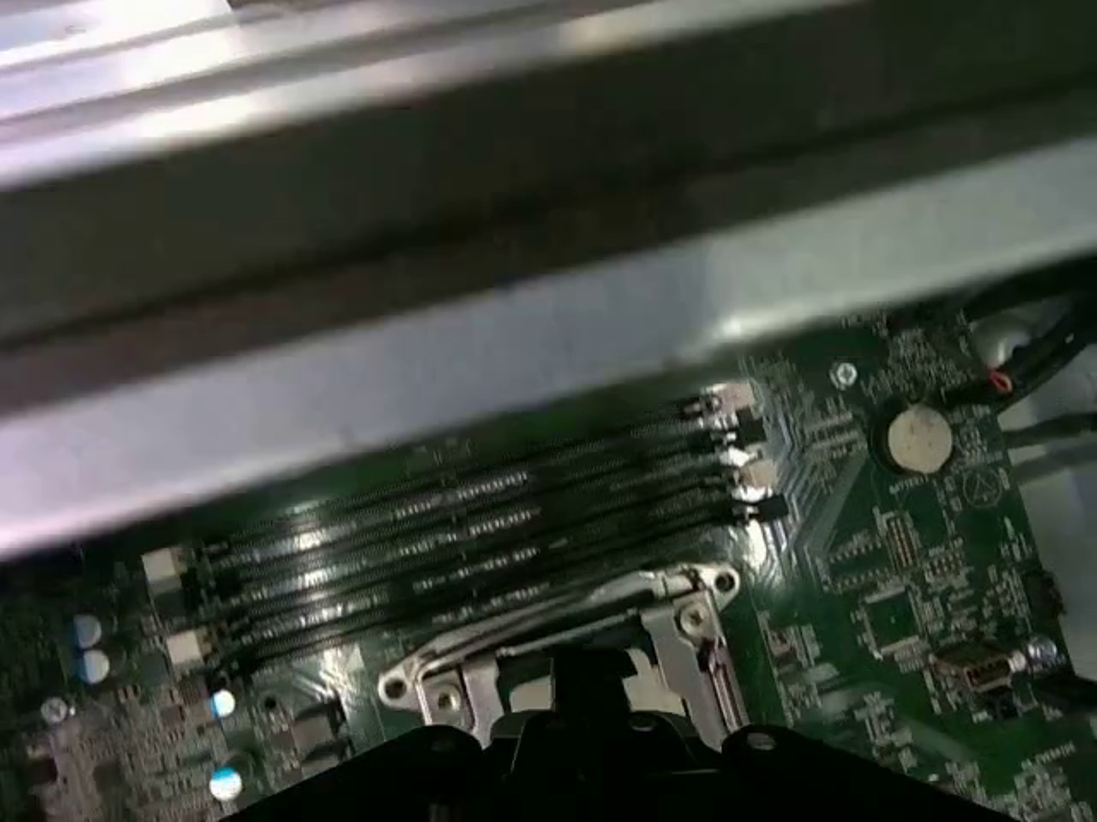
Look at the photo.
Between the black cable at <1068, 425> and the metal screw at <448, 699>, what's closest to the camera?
the metal screw
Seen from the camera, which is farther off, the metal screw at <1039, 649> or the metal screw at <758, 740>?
the metal screw at <1039, 649>
